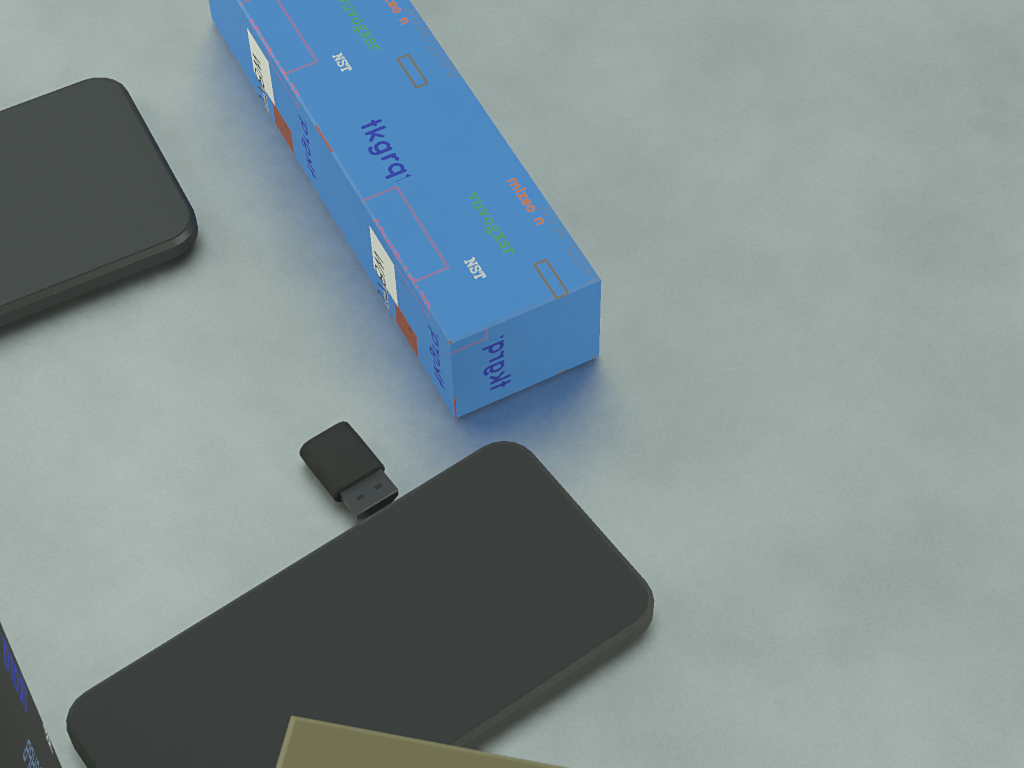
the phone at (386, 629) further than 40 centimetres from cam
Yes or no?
yes
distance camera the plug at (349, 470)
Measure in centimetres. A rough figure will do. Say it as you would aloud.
sixty-two centimetres
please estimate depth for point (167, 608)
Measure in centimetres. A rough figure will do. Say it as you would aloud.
sixty-one centimetres
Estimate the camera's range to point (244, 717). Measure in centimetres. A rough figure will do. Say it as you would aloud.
fifty-eight centimetres
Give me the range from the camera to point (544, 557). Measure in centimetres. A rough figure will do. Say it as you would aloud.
sixty-one centimetres
